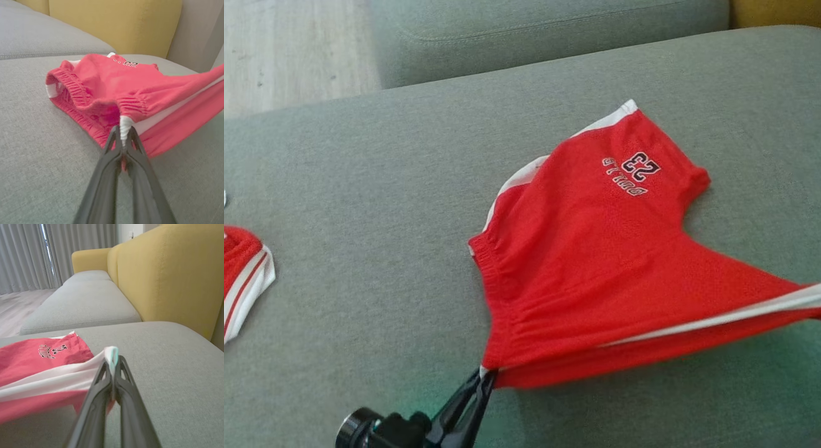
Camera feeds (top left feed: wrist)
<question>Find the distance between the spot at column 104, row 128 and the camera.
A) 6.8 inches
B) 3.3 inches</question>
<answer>A</answer>
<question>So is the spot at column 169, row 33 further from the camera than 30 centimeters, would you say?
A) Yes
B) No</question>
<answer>A</answer>
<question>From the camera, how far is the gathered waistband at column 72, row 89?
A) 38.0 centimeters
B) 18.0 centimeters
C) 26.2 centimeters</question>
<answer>B</answer>
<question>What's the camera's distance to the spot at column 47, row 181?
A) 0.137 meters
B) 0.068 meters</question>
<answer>A</answer>
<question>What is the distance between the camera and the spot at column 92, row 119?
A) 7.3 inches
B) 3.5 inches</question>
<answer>A</answer>
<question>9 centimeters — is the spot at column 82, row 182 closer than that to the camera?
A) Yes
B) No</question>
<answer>B</answer>
